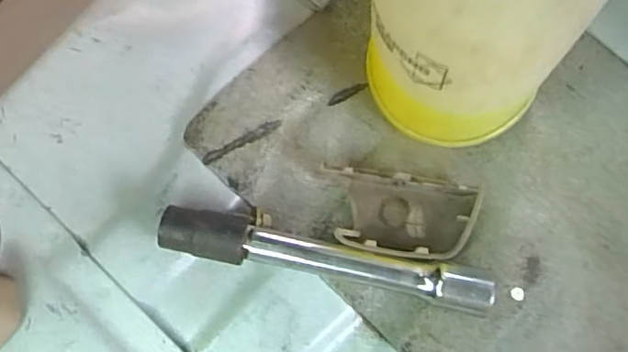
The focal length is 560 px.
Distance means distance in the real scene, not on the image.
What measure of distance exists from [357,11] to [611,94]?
0.456ft

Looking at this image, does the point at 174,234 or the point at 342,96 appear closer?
the point at 174,234

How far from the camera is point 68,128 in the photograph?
284 mm

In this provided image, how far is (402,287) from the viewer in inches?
9.84

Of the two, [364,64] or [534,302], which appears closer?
[534,302]

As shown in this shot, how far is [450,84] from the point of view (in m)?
0.21

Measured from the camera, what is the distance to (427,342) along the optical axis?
0.849 ft

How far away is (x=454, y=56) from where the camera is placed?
19.1cm

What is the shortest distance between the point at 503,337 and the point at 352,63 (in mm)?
158

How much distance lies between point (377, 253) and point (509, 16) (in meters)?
0.12

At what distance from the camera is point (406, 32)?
196 mm

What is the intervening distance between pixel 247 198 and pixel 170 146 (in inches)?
1.84

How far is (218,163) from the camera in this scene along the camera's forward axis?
27.6cm

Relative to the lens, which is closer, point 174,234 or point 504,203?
point 174,234

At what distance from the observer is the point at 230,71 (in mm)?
293

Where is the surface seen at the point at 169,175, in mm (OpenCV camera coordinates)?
(-71, 0, 276)

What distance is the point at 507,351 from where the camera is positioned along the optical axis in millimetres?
263

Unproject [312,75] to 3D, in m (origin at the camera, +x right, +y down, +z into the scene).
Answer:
(-0.001, -0.052, 0.292)

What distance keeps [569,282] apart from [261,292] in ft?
0.49

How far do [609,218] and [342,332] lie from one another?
5.82 inches

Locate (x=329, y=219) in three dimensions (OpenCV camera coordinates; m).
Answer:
(0.007, 0.021, 0.275)
